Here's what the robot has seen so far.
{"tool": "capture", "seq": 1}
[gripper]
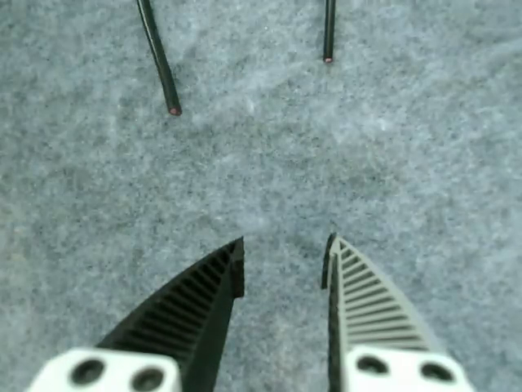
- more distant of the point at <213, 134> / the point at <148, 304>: point at <213, 134>
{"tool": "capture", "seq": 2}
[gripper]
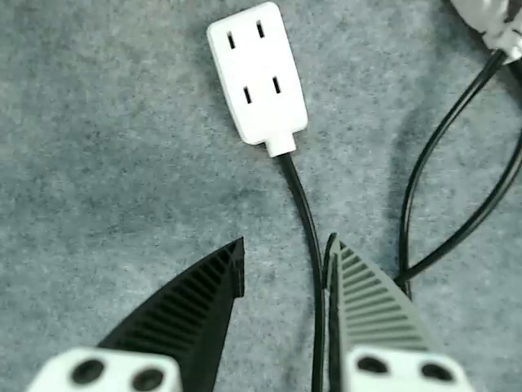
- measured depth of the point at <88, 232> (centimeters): 17.8
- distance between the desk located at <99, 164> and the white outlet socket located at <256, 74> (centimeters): 8.8
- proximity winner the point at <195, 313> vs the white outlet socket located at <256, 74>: point at <195, 313>
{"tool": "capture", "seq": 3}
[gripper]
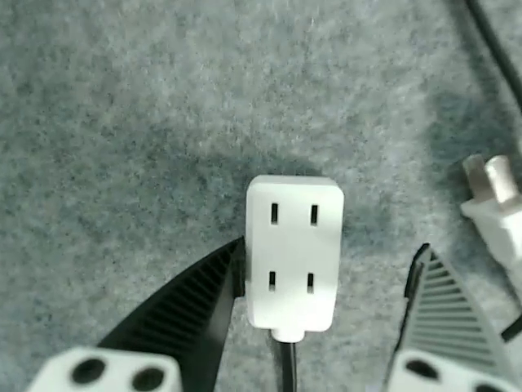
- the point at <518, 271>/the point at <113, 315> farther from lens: point at <113, 315>
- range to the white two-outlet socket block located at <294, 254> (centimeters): 11.4
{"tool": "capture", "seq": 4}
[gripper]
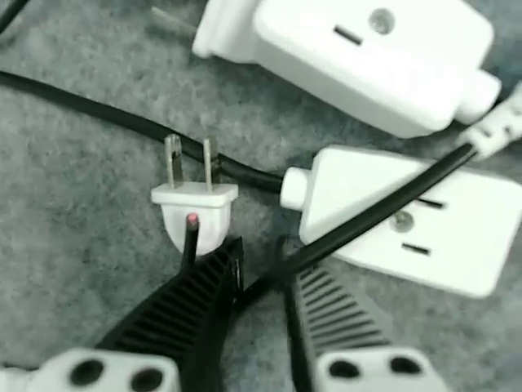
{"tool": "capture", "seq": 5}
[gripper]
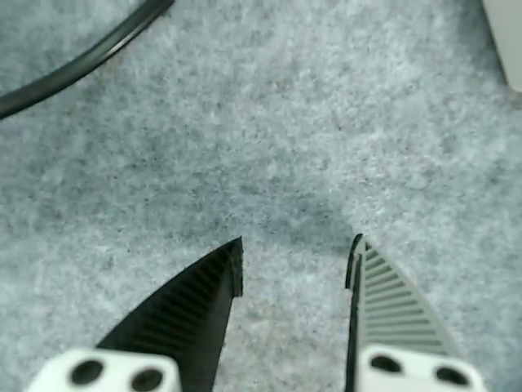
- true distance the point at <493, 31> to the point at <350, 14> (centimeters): 3.9
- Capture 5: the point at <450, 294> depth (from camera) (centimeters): 12.9
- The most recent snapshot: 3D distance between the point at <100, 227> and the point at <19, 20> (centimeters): 6.7
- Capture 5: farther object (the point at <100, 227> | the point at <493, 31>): point at <100, 227>
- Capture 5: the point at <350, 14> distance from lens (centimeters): 10.4
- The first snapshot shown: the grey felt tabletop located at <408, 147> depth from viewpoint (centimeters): 12.7
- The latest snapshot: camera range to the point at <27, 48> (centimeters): 11.1
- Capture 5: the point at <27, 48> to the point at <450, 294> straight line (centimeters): 15.8
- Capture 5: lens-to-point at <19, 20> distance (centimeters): 10.8
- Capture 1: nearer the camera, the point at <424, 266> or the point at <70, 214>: point at <424, 266>
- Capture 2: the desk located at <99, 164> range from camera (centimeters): 17.4
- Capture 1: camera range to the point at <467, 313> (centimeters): 12.1
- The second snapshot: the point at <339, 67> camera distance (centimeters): 15.5
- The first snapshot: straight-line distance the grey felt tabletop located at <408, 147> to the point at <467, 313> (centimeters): 5.8
